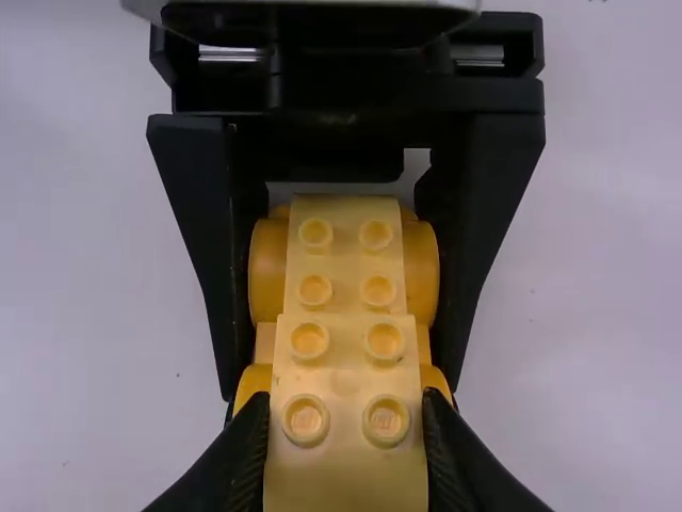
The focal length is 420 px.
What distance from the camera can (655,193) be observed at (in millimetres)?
177

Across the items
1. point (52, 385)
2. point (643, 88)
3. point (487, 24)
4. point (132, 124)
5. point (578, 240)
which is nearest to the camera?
point (487, 24)

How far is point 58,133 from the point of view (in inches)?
7.27

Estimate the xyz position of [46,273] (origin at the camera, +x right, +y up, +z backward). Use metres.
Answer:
(-0.109, -0.005, -0.153)

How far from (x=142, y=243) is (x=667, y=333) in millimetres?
196

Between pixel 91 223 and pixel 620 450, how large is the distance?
203 millimetres

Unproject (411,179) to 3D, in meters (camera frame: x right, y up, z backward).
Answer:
(0.029, 0.034, -0.177)

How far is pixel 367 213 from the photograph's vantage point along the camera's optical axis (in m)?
0.12

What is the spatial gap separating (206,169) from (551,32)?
0.725 ft

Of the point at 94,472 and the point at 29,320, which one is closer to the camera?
the point at 94,472

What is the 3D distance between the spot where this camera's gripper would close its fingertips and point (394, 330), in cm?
2.2

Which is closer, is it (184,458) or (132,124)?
(184,458)

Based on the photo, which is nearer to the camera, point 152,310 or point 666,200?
point 152,310

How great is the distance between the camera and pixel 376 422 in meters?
0.09

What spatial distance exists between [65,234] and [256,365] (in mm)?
105

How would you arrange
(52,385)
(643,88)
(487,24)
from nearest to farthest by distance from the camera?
1. (487,24)
2. (52,385)
3. (643,88)

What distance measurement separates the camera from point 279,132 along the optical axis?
119 mm

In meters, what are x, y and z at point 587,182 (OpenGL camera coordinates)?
(0.106, 0.034, -0.179)

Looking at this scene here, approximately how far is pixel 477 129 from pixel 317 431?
3.05 inches

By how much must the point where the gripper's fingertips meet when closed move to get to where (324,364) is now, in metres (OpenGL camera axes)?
(-0.005, 0.011, 0.000)

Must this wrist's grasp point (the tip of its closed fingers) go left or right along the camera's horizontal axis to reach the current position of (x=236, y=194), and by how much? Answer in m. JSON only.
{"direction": "left", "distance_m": 0.027}

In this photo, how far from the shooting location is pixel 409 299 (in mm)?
116

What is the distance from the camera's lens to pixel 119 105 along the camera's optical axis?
0.636 feet

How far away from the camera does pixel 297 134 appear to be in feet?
0.40

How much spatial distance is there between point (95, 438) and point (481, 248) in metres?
0.13

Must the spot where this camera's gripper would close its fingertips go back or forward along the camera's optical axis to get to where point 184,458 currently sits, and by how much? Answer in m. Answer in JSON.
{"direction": "forward", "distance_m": 0.031}

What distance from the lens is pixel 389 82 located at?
96mm
